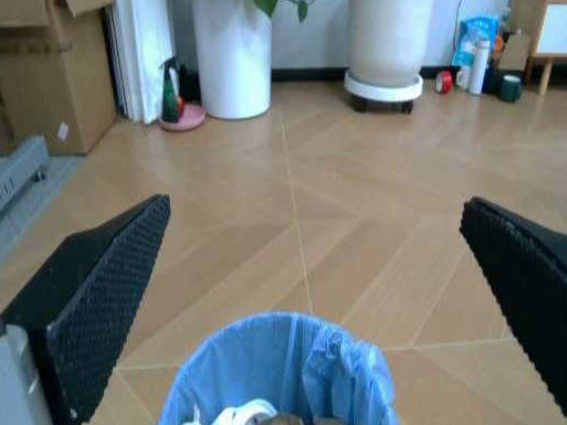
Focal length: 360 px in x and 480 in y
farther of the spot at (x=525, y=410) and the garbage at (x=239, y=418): the spot at (x=525, y=410)
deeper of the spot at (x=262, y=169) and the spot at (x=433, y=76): the spot at (x=433, y=76)
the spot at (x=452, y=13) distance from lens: 2.1 m
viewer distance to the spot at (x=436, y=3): 2.1 m
